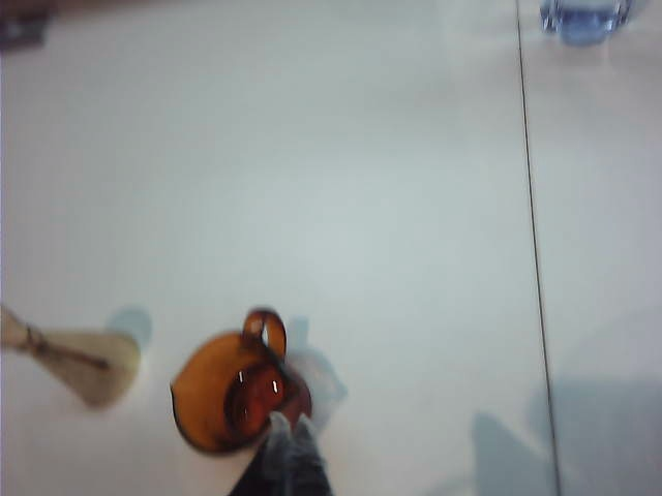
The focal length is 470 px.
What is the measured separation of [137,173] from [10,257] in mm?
134

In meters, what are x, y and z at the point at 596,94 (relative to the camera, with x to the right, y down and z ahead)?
(0.177, -0.104, 0.323)

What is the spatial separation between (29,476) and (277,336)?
0.702 ft

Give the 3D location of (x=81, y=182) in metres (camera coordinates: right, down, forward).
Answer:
(-0.234, -0.059, 0.432)

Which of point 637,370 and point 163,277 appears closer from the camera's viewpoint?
point 637,370

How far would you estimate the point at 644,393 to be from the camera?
0.788 feet

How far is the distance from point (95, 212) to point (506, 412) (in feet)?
1.180

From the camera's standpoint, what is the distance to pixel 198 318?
0.336m

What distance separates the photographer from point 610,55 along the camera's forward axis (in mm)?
332

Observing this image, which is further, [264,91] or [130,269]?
[264,91]

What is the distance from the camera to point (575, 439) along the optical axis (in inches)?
9.43

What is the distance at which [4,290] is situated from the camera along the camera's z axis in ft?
1.320

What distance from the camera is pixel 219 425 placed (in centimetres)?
25.3

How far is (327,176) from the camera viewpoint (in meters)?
0.358

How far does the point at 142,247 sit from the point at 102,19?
0.315 meters

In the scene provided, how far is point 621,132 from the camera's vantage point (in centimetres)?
30.6

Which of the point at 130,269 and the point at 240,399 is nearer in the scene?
the point at 240,399

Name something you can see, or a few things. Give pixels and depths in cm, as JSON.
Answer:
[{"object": "brush", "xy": [72, 357], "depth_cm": 29.5}, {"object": "amber cup", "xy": [233, 397], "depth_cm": 27.9}]
